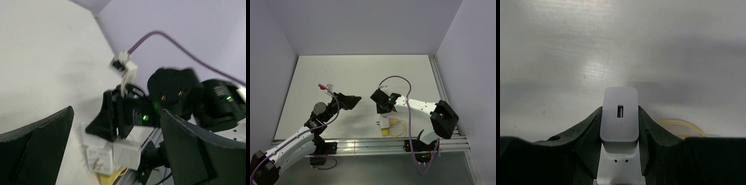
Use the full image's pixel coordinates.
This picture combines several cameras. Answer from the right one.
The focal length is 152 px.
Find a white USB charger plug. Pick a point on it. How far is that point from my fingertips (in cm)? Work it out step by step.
Where the fingertips would meet: at (620, 110), depth ≈ 14.9 cm
White USB charger plug: at (618, 112), depth ≈ 13.4 cm
Ahead = object depth − fingertip depth = 13.4 − 14.9 = -1.5 cm
Right of the fingertips ≈ -0.1 cm
Down from the fingertips ≈ -0.1 cm
Distance = √(ahead² + right² + down²) = √((-1.5)² + (-0.1)² + (-0.1)²) = 1.5 cm
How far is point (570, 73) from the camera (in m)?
0.193
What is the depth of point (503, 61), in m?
0.191
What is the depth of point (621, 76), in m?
0.192
